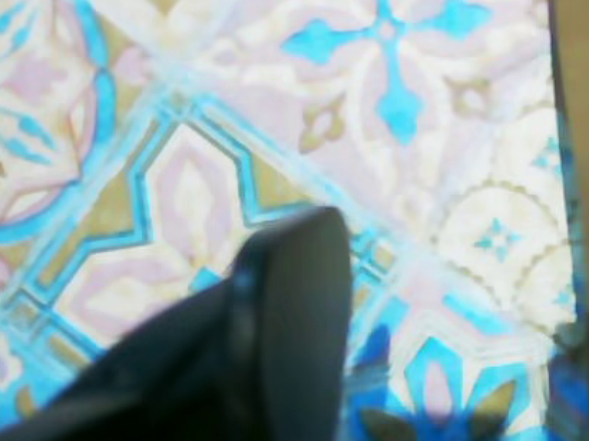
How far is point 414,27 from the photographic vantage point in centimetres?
23.4

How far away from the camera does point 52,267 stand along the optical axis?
0.826 ft

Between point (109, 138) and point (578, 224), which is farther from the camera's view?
point (109, 138)

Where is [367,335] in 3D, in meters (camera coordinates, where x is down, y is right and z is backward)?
(0.033, 0.021, -0.224)

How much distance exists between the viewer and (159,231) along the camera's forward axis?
0.803ft

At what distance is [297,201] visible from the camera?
0.772ft

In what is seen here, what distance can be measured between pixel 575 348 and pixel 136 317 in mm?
125

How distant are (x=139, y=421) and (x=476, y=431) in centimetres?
15.2

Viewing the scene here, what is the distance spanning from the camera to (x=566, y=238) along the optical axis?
0.696 feet

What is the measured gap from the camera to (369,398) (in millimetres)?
220

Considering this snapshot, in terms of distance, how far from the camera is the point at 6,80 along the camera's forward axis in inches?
10.41

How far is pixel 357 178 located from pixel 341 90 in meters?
0.03

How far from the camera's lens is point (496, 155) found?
0.728ft

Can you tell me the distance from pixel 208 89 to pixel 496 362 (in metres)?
0.12

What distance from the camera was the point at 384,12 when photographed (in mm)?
237

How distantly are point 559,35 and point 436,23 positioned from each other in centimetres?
3.7

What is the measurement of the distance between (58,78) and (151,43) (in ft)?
0.09

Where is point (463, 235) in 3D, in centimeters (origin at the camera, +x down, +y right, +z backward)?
(0.4, 4.8, -22.1)

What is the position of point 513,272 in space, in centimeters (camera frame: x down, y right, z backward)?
(1.4, 6.1, -21.5)

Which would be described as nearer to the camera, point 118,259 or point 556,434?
point 556,434
